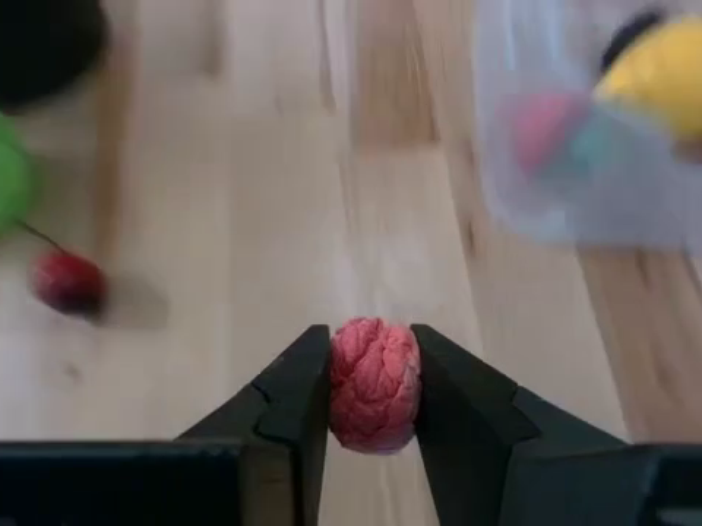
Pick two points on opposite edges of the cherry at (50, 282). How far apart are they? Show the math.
Actual size ~ 1.8 cm
Edges: (40, 300), (69, 251)
Size in the image = sqrt((69 - 40)**2 + (300 - 251)**2) = 57 px
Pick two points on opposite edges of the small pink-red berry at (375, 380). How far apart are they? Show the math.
Actual size ~ 2.6 cm
Edges: (375, 317), (375, 453)
Size in the image = 453 - 317 = 136 px
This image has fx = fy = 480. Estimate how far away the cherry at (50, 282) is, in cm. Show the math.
Depth = focal length * actual size / size in the image = 480 * 1.8 / 57 = 15.2 cm
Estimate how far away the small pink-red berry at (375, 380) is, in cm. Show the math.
Depth = focal length * actual size / size in the image = 480 * 2.6 / 136 = 9.2 cm
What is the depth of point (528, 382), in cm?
15.8
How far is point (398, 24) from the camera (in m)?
0.216
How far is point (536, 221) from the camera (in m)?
0.180
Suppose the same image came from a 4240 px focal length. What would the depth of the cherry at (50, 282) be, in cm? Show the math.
Depth = focal length * actual size / size in the image = 4240 * 1.8 / 57 = 133.9 cm
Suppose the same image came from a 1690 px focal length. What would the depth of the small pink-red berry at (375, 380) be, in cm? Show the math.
Depth = focal length * actual size / size in the image = 1690 * 2.6 / 136 = 32.3 cm
